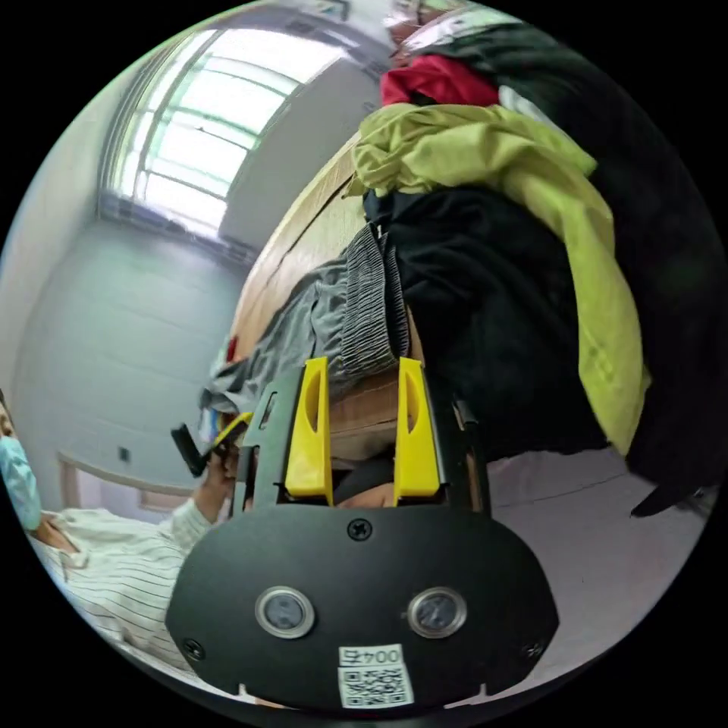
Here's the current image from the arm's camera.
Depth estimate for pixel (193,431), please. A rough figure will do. 60 in
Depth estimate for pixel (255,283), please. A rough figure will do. 52 in
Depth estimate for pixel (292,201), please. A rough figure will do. 69 in
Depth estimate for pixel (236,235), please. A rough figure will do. 79 in
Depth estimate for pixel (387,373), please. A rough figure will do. 9 in
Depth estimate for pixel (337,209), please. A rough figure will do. 20 in
